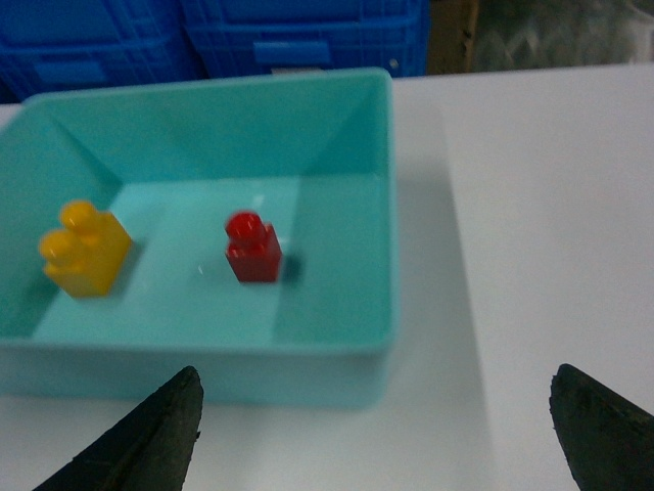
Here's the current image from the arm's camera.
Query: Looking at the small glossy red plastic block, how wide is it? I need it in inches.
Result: It measures about 1.6 inches.
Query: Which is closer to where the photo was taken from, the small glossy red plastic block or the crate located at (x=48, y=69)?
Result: It looks like the small glossy red plastic block is nearer.
